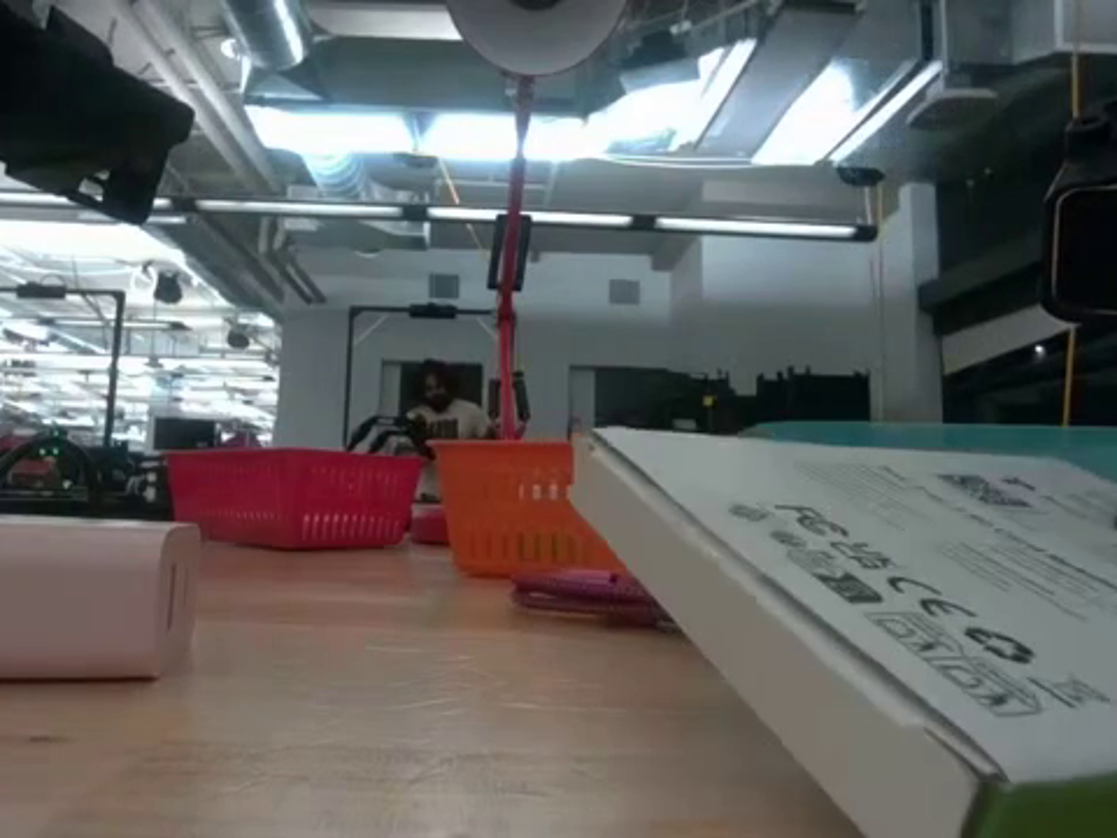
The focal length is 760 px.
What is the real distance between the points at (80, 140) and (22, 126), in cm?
1.6
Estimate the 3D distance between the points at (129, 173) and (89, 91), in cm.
11.4
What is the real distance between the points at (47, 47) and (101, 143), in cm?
2.9
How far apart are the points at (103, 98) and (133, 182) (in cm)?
11.6
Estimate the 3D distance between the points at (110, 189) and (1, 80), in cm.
10.3
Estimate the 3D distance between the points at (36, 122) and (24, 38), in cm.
2.5
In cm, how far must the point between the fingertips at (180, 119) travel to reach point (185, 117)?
0.2
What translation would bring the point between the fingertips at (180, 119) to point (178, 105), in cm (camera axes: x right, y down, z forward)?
0.1, -0.3, -0.4
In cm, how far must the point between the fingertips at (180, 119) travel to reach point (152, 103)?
0.9
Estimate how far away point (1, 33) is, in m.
0.230
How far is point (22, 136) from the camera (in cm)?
23.1
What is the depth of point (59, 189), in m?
0.278
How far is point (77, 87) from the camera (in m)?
0.231
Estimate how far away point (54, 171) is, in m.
0.260
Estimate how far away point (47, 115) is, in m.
0.231
